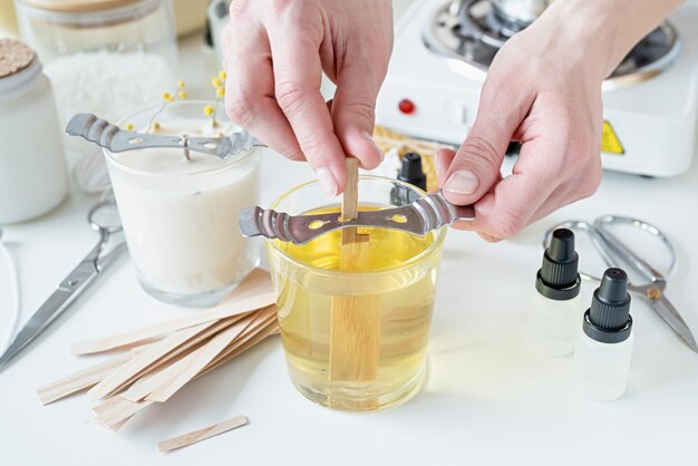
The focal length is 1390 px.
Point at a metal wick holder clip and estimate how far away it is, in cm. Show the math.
Pixel: (322, 224)
Endpoints: (240, 226), (474, 213)
Span in the image = sqrt((474 - 240)**2 + (226 - 213)**2) = 234 px
Real span ~ 10.5 cm
Depth = focal length * real span / span in the image = 1390 * 10.5 / 234 = 62.4 cm
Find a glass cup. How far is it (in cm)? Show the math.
Pixel: (356, 303)
Endpoints: (356, 410), (360, 178)
Span in the image = sqrt((360 - 356)**2 + (410 - 178)**2) = 232 px
Real span ~ 10.7 cm
Depth = focal length * real span / span in the image = 1390 * 10.7 / 232 = 64.1 cm
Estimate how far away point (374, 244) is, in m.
0.657
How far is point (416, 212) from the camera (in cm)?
62.9
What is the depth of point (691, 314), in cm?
71.7
